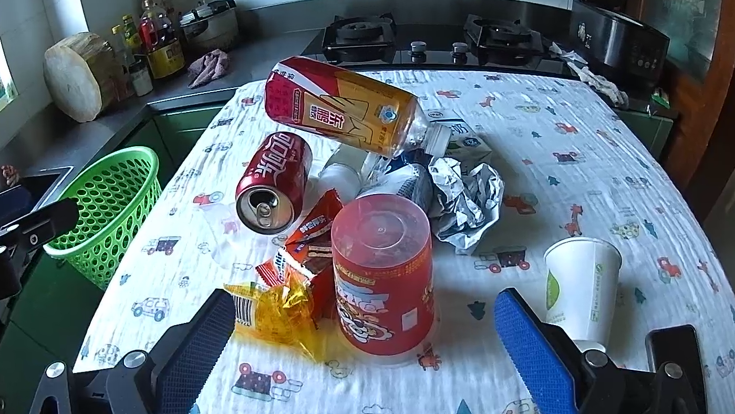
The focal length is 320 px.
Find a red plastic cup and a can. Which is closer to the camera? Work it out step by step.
Red plastic cup: at (381, 243), depth ≈ 17.5 cm
Can: at (270, 188), depth ≈ 27.0 cm
Depths: 17.5 < 27.0
Closer to the camera: red plastic cup
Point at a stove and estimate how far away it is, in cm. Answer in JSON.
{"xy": [361, 41], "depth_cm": 83.4}
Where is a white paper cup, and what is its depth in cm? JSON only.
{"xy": [582, 266], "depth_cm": 20.2}
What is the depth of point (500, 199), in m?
0.271
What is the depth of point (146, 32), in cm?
75.1
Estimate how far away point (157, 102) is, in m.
0.757
